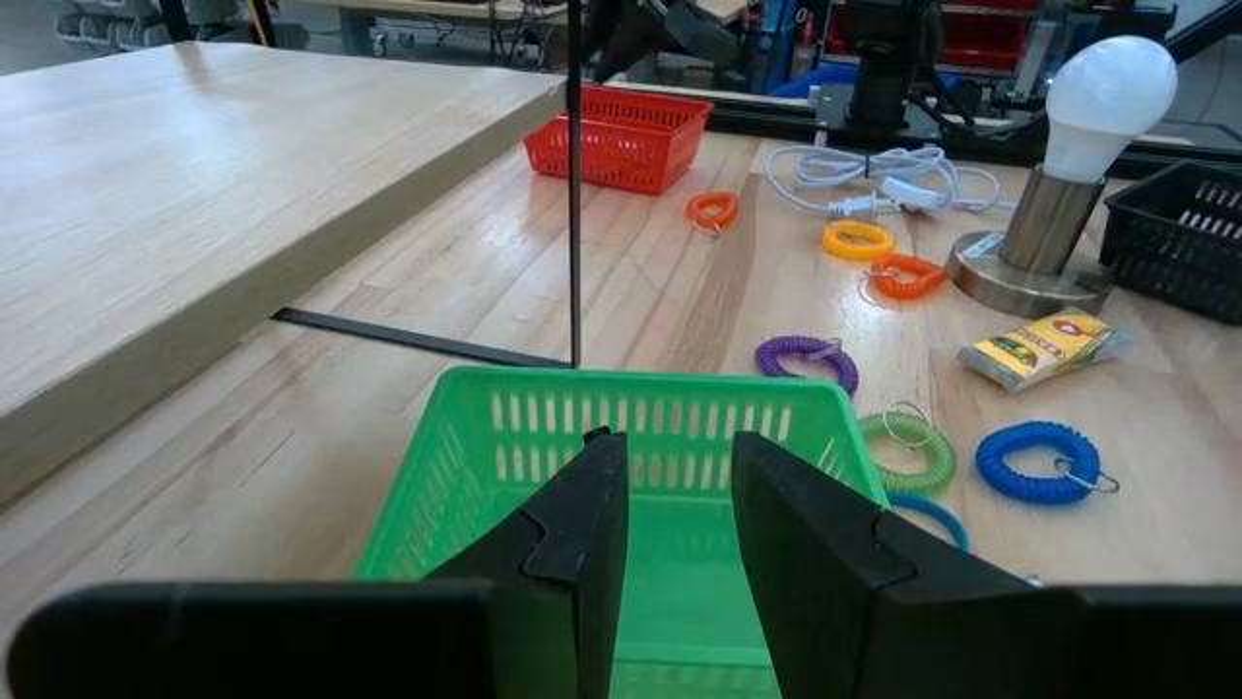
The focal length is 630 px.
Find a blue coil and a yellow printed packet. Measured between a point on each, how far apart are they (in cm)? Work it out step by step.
Blue coil: at (1045, 492), depth ≈ 26.8 cm
Yellow printed packet: at (1062, 342), depth ≈ 33.9 cm
Offset across the image ≈ 8.7 cm
Depth offset = 33.9 − 26.8 = 7.1 cm
Distance = √(offset across the image² + depth offset²) = √(8.7² + 7.1²) = 11.2 cm
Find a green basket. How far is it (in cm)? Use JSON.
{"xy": [507, 416], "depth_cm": 24.9}
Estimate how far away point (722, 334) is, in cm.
37.4
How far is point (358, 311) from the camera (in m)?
0.389
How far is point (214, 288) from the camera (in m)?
0.118
